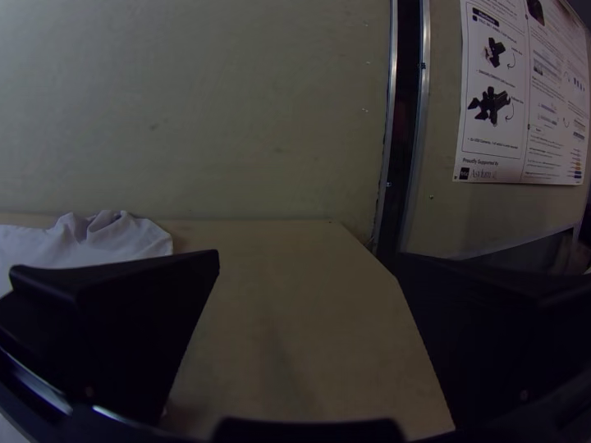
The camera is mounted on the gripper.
Check whether the point at (350, 34) lies at a greater depth than the point at (496, 89).
no
What's the camera depth reading for the point at (219, 290), in centimetres? Just the number.
33.5
How far is the point at (396, 215) away from the point at (496, 89), in centimetres? Just the number.
48.1
Estimate the true distance between the point at (462, 161) and the point at (148, 124). (in centimetres) Just the number.
75.5
Work out how far the point at (148, 124) is from the camera's viewpoint. (in centimetres) Just the number.
47.6
how far away is the point at (358, 291) from the camera in this shot
(in centimetres) Just the number.
35.1
Determine whether the point at (396, 215) is positioned at a distance of less than 100 cm from the camera.
yes
